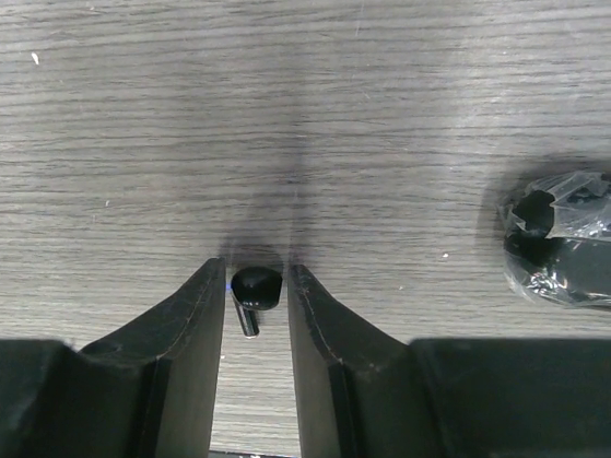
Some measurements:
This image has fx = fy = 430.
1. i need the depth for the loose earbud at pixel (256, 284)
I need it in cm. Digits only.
14.7
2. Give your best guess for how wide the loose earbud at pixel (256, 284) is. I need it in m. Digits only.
0.015
